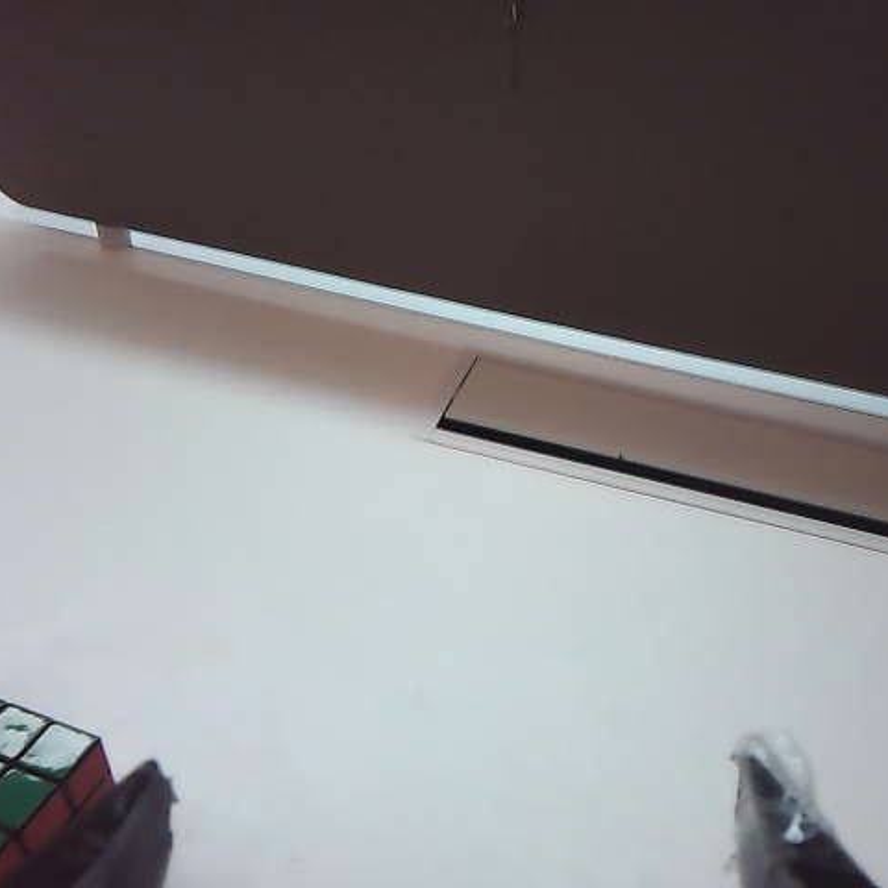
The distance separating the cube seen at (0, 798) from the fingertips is 9.7 inches.
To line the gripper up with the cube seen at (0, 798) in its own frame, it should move 6.4 inches to the left and 6.0 inches down.
